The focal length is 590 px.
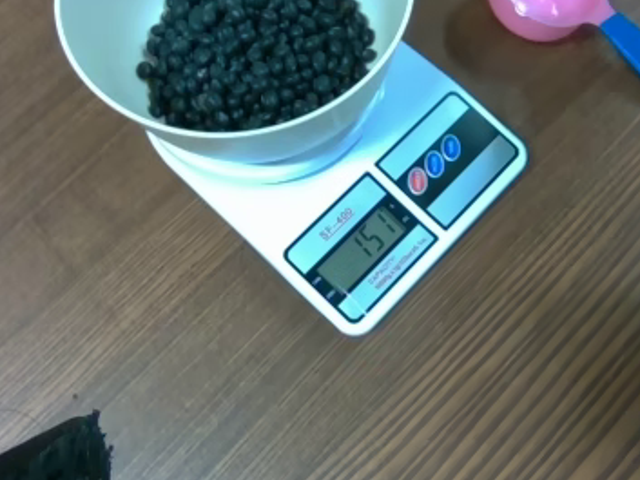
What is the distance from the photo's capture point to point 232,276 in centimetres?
34.5

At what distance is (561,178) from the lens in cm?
34.3

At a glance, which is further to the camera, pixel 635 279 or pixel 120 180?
pixel 120 180

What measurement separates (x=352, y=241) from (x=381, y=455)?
0.375 feet

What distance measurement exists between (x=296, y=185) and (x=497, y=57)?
0.529ft

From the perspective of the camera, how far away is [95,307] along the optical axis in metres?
0.348

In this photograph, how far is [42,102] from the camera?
39.4 cm

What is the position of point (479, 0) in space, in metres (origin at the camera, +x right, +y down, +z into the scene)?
(0.108, -0.162, 0.387)

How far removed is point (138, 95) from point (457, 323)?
0.211 metres

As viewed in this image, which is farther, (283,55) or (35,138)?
(35,138)

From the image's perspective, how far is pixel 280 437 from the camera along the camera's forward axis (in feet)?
1.031

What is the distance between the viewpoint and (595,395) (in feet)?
0.993

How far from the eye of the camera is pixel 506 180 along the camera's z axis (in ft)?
1.079

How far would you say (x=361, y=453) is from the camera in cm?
30.7

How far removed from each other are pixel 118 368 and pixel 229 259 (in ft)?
0.273

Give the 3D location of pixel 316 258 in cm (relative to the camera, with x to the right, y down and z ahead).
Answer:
(-0.1, 1.0, 32.1)

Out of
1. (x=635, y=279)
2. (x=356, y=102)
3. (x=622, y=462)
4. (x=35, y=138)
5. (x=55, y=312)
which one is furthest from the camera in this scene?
(x=35, y=138)
